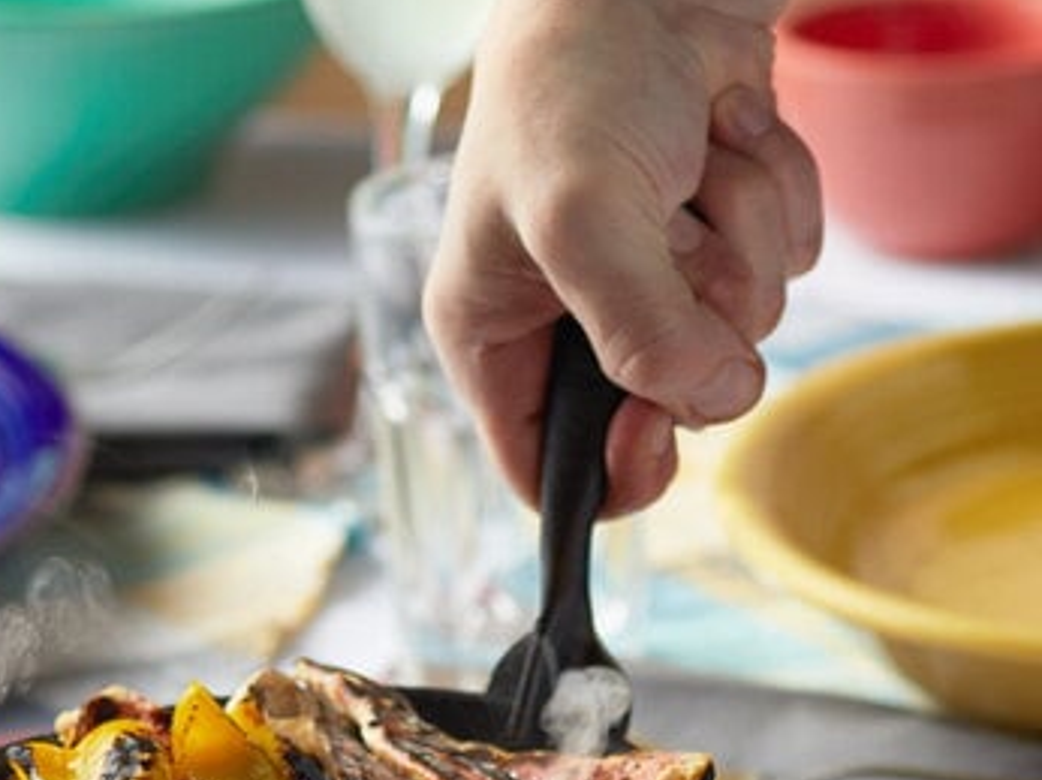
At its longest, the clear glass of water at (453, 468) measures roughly 0.13 m.
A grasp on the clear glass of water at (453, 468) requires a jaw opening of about 0.07 m.
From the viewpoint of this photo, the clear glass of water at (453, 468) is 1.36 m away.
